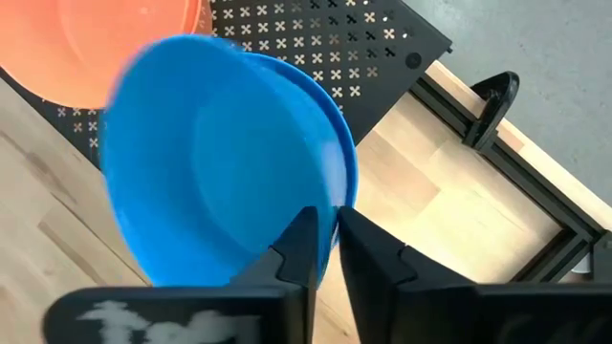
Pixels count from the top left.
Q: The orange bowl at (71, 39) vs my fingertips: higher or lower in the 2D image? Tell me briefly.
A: In the 2D image, the orange bowl at (71, 39) appears higher than the fingertips.
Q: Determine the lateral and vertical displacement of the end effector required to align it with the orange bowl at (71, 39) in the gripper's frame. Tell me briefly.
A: The gripper should go 6.1 inches left and 2.6 inches up.
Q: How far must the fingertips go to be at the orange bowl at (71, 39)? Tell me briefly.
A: Looks like 7.9 inches.
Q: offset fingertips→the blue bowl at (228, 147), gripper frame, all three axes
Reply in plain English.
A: 2.0 inches left, 0.4 inches up and 2.3 inches forward in the gripper frame.
